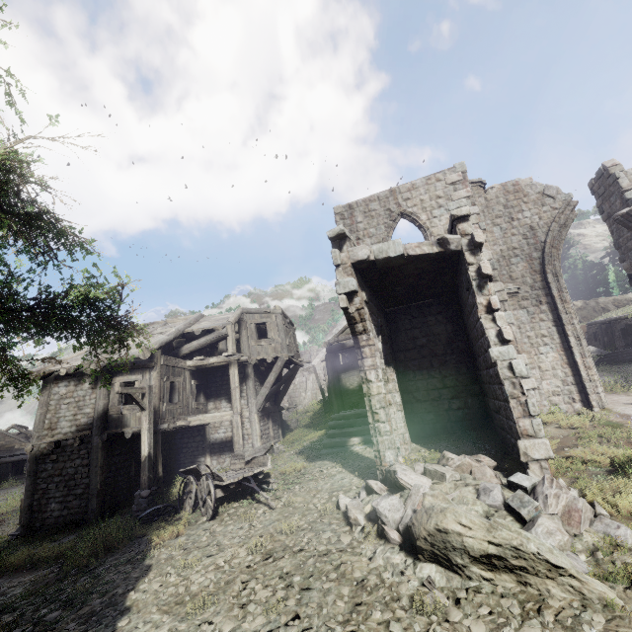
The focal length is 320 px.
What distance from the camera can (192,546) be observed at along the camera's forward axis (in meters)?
7.24

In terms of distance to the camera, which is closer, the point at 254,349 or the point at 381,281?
the point at 381,281

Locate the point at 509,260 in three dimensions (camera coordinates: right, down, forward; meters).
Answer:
(7.72, -2.23, 12.64)

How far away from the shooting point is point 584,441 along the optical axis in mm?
8328

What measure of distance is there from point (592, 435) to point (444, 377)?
458 cm

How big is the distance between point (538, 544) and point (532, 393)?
28.7 feet

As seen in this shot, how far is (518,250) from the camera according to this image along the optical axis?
496 inches

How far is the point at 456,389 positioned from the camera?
12016mm

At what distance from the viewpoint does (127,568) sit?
271 inches

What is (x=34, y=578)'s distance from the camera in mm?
7188

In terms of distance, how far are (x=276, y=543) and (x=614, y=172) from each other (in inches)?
832

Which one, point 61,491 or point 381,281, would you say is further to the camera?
point 61,491

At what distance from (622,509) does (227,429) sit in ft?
51.2

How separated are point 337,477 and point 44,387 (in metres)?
12.9

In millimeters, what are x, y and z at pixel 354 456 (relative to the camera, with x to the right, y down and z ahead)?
(1353, 5006, 11242)

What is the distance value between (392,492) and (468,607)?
3170 millimetres

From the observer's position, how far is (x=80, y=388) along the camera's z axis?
1345 cm

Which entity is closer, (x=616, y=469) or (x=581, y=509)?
(x=581, y=509)

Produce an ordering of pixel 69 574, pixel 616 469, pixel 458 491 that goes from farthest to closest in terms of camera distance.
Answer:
pixel 69 574 → pixel 616 469 → pixel 458 491

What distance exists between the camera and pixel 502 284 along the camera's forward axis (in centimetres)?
1212

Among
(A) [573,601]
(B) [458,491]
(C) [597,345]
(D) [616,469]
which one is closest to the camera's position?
(A) [573,601]

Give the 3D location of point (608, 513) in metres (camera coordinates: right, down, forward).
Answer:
(4.67, 3.16, 5.04)

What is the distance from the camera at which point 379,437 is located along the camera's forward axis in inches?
315
